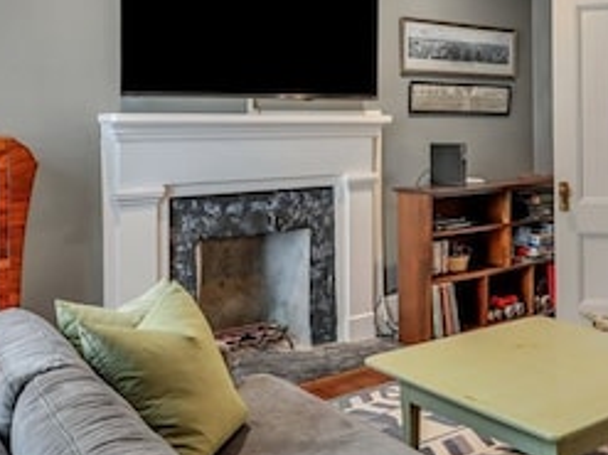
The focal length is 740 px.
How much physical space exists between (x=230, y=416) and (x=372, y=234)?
234cm

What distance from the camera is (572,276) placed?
13.7 ft

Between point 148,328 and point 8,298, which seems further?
point 8,298

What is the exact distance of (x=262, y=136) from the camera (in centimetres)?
378

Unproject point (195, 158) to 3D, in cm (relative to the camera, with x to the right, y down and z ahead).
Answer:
(-49, -34, 362)

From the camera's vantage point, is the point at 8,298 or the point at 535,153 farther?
the point at 535,153

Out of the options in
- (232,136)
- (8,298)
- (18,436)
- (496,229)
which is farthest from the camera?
(496,229)

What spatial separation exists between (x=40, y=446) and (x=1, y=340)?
0.60m

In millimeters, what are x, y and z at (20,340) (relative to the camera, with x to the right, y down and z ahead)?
(-601, 237, 1799)

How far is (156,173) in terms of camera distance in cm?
353

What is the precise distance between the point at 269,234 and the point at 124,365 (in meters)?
2.32

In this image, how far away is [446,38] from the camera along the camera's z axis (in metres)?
4.48

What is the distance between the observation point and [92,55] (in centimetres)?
345

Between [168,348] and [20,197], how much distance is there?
138 centimetres

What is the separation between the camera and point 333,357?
3.92 meters

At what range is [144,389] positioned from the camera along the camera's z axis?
6.02ft

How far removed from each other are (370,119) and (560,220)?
127 cm

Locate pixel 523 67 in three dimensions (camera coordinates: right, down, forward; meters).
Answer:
(1.53, -1.11, 4.86)

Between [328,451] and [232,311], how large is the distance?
232 centimetres

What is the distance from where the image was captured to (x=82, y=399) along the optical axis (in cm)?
141

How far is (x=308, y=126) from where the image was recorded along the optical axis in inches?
153

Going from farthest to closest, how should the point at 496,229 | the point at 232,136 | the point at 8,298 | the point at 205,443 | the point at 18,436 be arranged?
the point at 496,229, the point at 232,136, the point at 8,298, the point at 205,443, the point at 18,436
